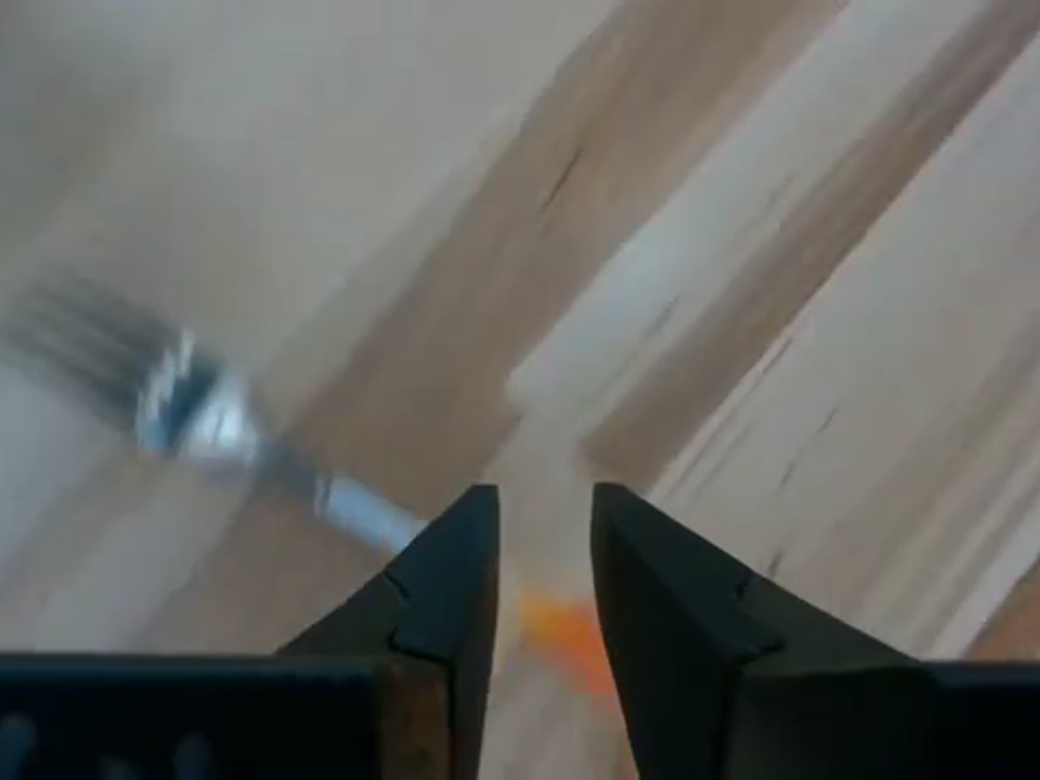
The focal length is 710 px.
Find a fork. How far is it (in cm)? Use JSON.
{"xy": [126, 360], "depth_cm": 16.0}
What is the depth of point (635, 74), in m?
0.18
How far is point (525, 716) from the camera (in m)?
0.16
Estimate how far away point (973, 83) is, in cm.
18.6
